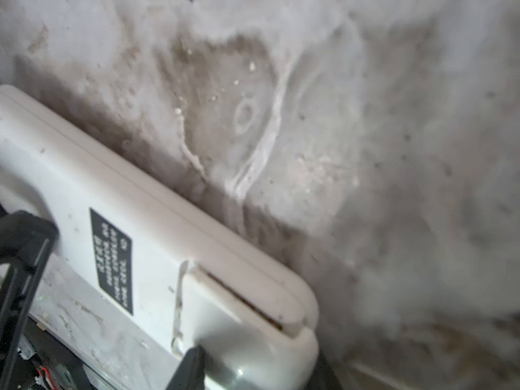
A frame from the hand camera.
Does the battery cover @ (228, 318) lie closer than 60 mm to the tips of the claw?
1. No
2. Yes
2.
